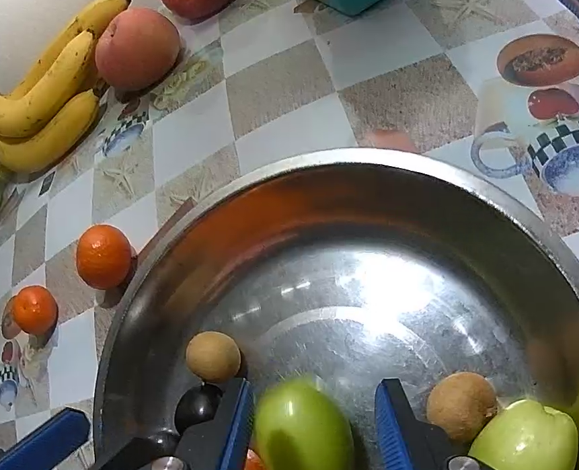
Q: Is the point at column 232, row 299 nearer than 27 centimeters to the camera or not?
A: Yes
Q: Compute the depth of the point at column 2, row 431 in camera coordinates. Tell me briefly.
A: About 27.9 centimeters.
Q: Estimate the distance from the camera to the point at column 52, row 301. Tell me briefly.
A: That's 27.6 centimeters.
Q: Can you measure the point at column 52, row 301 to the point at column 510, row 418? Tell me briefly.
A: Straight line: 30.4 centimeters.
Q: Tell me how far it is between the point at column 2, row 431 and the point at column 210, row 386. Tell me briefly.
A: I get 27.0 centimeters.
